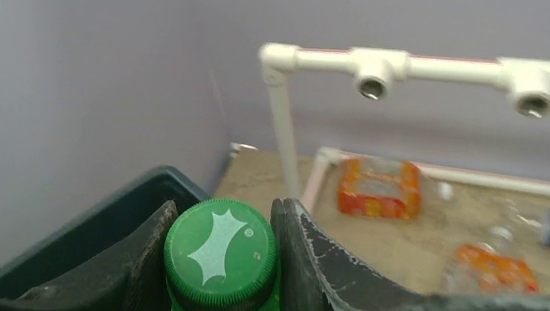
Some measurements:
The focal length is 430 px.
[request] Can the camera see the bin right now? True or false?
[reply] True.
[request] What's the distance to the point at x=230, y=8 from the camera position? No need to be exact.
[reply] 714 millimeters.
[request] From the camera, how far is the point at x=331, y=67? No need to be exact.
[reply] 478 millimeters.
